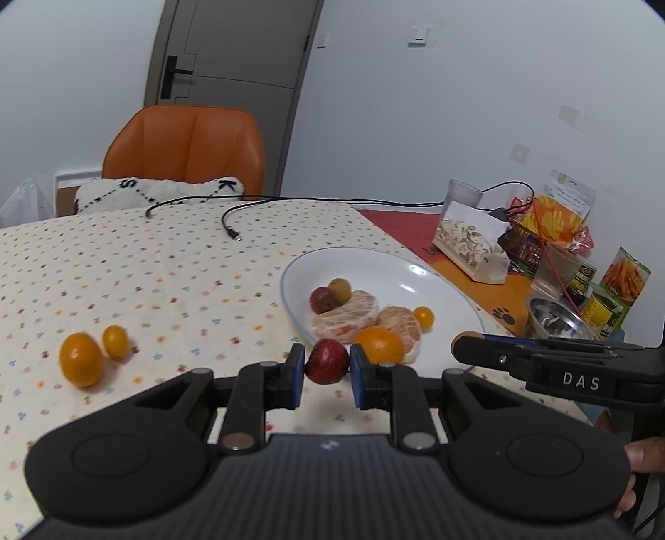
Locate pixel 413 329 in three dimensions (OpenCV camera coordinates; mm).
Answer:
(77, 47, 275)

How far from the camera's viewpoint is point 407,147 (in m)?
1.061

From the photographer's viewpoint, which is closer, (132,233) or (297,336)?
(297,336)

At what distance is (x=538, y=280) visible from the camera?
20.49 inches

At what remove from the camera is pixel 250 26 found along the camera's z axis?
3.939 feet

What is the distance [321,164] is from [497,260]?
1.219m

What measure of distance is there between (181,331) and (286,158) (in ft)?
5.695

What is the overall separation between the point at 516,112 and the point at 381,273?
757mm

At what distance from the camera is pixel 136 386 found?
0.598ft

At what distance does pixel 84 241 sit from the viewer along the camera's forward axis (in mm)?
315

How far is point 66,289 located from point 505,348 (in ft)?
1.262

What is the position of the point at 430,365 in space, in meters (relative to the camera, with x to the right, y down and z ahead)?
(0.094, 0.081, 0.268)

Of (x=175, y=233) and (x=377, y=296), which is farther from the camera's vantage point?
(x=175, y=233)

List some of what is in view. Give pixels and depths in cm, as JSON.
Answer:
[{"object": "white plate", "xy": [386, 266], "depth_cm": 37.0}, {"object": "small red fruit", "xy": [328, 360], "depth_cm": 13.7}, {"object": "counter", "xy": [166, 266], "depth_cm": 31.7}, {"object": "tiny yellow-orange fruit", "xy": [423, 316], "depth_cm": 30.4}]

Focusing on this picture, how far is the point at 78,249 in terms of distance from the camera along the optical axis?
0.976 ft

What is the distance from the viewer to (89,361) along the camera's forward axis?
15.8 centimetres

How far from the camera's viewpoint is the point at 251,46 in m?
1.278

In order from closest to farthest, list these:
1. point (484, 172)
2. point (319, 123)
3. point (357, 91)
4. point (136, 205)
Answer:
point (136, 205)
point (484, 172)
point (357, 91)
point (319, 123)
